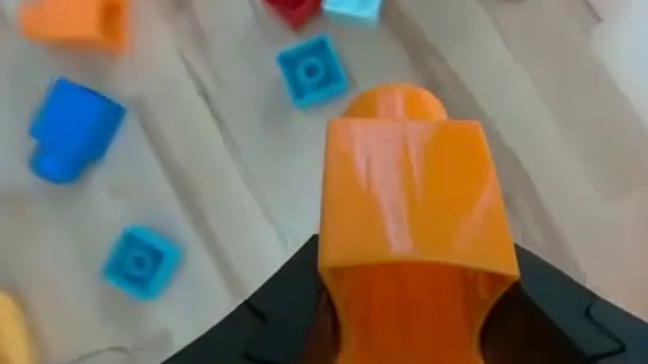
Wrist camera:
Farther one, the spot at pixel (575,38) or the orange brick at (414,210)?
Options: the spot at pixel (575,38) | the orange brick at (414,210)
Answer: the spot at pixel (575,38)
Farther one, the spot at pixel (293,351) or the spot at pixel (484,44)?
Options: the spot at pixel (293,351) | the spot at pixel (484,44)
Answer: the spot at pixel (484,44)
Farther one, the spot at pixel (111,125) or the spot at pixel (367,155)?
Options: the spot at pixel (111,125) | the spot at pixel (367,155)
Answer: the spot at pixel (111,125)
